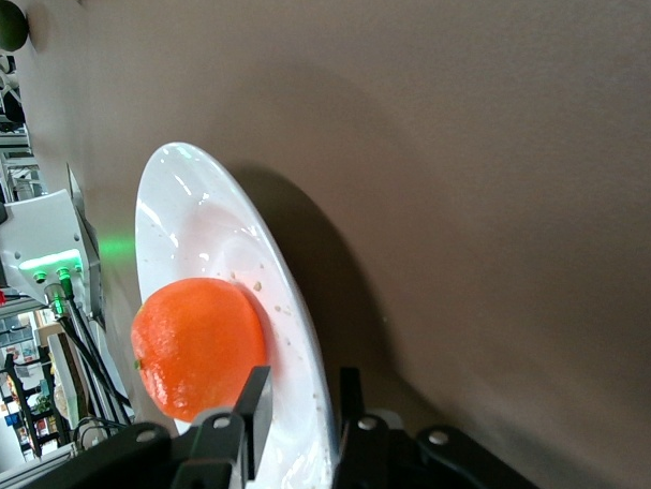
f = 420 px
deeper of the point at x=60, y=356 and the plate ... point at x=60, y=356
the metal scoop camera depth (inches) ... not in view
